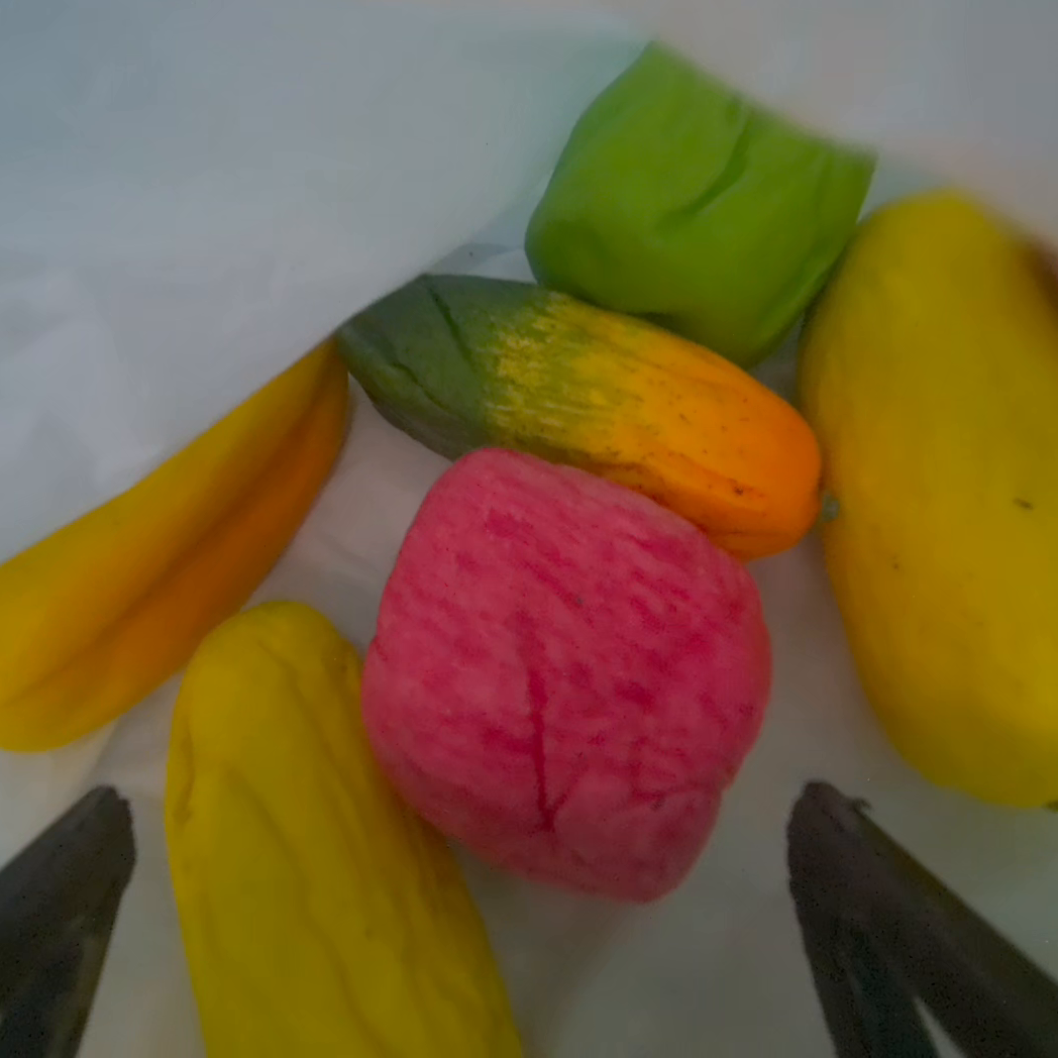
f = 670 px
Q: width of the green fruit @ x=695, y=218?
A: Approx. 5.6 centimeters.
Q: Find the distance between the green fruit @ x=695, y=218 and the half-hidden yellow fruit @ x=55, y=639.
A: Approx. 14.5 centimeters.
